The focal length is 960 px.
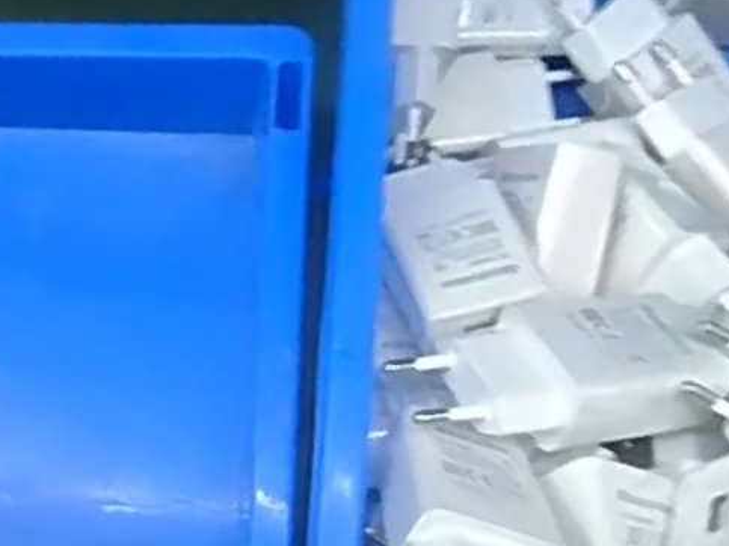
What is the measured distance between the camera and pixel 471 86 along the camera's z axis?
0.374m

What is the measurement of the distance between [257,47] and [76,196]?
8.6 centimetres

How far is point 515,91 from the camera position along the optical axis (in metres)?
0.381

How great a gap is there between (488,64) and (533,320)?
0.130 m

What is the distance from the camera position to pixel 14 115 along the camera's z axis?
0.359 metres

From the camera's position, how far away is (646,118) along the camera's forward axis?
357 mm

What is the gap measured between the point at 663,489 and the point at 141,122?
216mm

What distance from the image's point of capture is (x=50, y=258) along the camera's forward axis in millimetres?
347

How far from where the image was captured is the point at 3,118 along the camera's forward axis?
1.179ft

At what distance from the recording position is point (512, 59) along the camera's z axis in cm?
38.4

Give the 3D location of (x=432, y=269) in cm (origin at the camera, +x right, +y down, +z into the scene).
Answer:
(1.7, 0.0, 29.5)

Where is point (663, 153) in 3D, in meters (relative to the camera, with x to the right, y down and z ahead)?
(0.089, -0.037, 0.355)

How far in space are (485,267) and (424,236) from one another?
0.066 feet

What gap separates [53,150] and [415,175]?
0.129m

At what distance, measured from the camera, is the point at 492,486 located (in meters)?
0.257

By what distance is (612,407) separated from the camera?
10.69 inches

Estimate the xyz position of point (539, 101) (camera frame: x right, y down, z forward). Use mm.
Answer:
(57, -60, 384)
